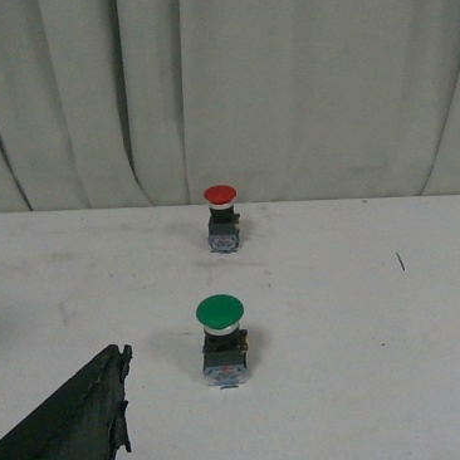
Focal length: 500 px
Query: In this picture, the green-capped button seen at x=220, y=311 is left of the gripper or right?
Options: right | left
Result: left
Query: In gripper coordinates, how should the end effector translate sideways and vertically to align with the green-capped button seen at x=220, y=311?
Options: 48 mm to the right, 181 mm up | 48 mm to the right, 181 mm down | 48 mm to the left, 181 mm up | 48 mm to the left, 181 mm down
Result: 48 mm to the left, 181 mm down
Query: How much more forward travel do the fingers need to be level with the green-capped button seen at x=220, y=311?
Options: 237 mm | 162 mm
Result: 237 mm
